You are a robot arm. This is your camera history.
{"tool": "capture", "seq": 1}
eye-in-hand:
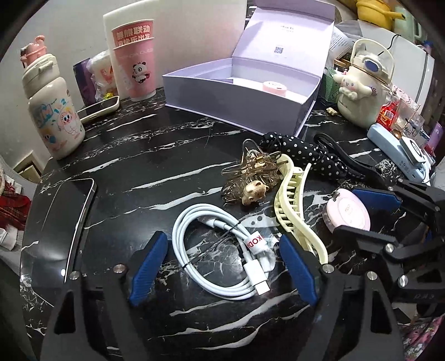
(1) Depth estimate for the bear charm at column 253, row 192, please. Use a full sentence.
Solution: Seen from the camera, the bear charm at column 253, row 192 lies at a depth of 125 mm.
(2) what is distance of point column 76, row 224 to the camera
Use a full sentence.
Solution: From the lens, point column 76, row 224 is about 115 mm away.
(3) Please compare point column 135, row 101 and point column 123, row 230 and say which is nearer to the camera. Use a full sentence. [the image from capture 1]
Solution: Comparing how far point column 135, row 101 and point column 123, row 230 are from the camera, the nearer is point column 123, row 230.
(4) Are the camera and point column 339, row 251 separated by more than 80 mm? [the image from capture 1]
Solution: yes
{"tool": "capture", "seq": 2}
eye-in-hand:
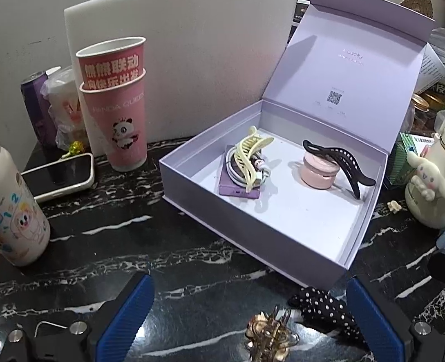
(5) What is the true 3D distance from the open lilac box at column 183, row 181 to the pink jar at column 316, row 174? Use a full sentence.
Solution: The distance from the open lilac box at column 183, row 181 to the pink jar at column 316, row 174 is 173 mm.
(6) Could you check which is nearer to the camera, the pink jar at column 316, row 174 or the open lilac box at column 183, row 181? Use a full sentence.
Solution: Of the pink jar at column 316, row 174 and the open lilac box at column 183, row 181, the lower depth value goes to the open lilac box.
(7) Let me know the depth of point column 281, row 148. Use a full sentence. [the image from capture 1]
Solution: The range from the camera to point column 281, row 148 is 161 mm.
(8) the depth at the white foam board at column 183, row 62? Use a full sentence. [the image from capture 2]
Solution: The white foam board at column 183, row 62 is at a depth of 332 mm.
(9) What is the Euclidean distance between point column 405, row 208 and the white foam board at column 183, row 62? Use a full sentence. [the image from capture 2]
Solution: Going straight from point column 405, row 208 to the white foam board at column 183, row 62 covers 395 mm.
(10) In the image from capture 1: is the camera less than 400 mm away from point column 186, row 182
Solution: yes
